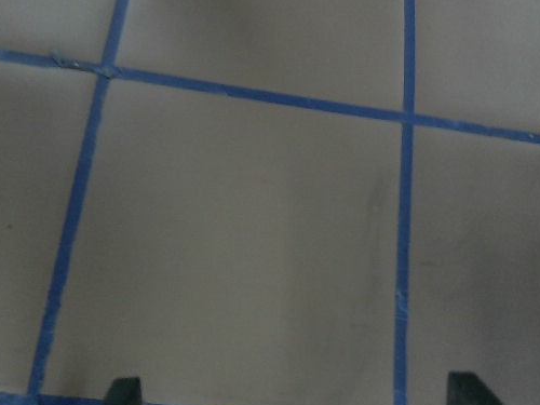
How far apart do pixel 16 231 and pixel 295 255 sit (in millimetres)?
195

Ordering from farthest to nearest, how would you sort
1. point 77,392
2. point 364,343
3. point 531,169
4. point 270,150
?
point 531,169 → point 270,150 → point 364,343 → point 77,392

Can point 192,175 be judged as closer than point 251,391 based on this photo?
No

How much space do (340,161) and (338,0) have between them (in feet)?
0.48

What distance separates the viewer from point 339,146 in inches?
15.65

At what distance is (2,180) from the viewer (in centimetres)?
34.6

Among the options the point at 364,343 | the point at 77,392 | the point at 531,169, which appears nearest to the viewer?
the point at 77,392

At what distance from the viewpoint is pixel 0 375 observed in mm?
314

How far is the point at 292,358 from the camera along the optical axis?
0.35 meters

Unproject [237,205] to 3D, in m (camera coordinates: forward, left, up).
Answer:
(0.370, 0.024, -0.002)

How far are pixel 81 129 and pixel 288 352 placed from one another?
0.22 m

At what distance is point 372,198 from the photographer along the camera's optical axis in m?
0.39

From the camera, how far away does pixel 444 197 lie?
40.1 centimetres

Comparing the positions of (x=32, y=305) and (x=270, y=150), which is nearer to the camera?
(x=32, y=305)

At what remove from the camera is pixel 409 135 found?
0.41 m

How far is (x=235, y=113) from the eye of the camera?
0.39 meters

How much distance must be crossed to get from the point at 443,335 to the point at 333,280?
0.09m

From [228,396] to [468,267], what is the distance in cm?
20.4

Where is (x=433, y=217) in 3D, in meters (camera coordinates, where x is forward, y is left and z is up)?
(0.395, -0.127, -0.012)

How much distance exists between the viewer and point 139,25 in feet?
1.30

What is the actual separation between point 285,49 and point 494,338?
276 mm

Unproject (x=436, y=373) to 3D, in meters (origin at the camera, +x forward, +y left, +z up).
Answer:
(0.364, -0.120, -0.122)
